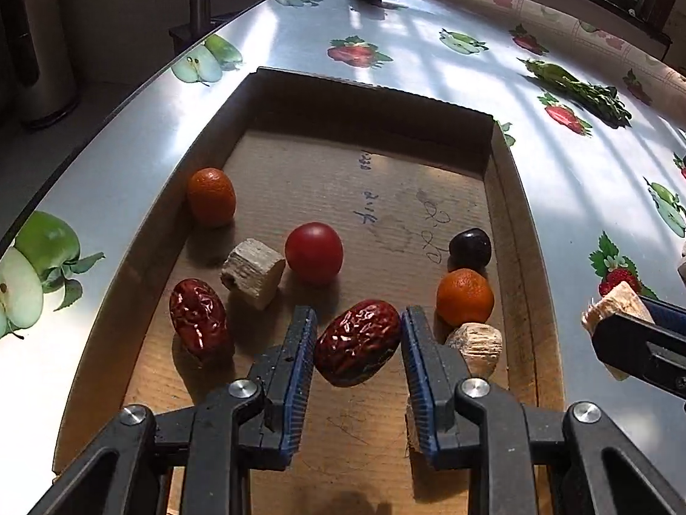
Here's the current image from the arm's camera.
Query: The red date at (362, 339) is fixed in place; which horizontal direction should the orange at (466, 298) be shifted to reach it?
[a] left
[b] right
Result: a
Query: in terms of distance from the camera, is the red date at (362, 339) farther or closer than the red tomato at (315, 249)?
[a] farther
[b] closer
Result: b
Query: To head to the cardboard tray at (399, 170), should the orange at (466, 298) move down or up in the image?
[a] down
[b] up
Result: b
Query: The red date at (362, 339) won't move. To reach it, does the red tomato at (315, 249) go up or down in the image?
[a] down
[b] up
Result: a
